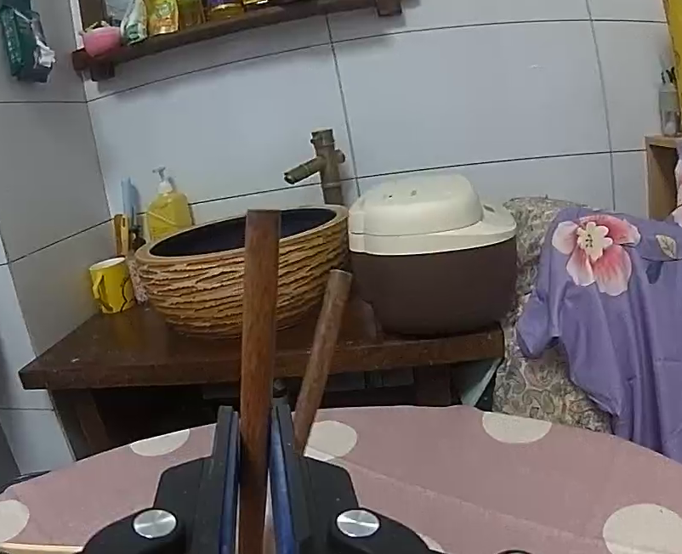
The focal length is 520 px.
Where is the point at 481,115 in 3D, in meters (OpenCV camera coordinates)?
(0.310, -0.344, 1.062)

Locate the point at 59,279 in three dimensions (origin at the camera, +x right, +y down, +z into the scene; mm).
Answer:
(-561, 4, 941)

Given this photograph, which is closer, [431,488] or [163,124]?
[431,488]

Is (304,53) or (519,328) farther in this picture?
(304,53)

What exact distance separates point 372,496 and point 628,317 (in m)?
0.44

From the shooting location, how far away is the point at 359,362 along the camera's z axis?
2.352ft

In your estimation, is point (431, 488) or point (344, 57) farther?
point (344, 57)

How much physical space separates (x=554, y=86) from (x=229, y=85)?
71.7cm

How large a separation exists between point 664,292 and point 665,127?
0.60 m

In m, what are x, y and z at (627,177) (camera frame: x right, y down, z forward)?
(0.674, -0.229, 1.072)

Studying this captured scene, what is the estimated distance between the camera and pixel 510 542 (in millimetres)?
330

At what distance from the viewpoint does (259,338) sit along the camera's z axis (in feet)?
0.36

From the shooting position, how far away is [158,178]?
1107 millimetres

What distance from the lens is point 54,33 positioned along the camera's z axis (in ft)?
3.17

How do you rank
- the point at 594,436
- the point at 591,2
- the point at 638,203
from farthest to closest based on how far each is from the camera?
1. the point at 638,203
2. the point at 591,2
3. the point at 594,436

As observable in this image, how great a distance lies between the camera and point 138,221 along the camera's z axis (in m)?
1.13

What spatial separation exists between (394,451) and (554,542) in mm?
186

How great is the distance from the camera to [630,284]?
0.63 meters

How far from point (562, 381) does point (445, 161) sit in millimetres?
575

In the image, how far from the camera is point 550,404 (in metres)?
0.68

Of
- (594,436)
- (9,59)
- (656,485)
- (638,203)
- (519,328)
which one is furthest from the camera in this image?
(638,203)

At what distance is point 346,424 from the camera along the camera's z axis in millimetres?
526

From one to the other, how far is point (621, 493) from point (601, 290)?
0.35m
